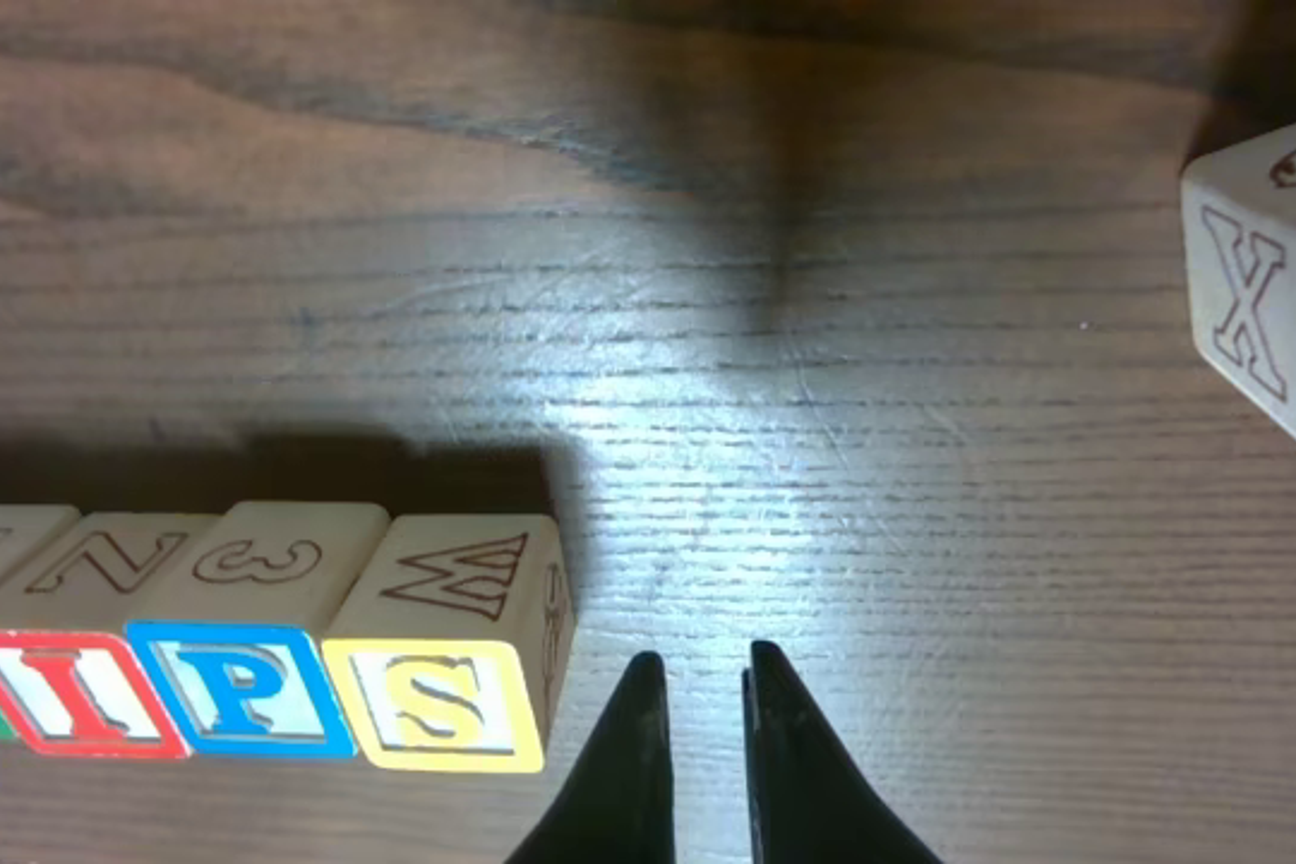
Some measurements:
- Would you mind estimating how wide the block at (x=445, y=646) is?
[A] 29 mm
[B] 41 mm
- B
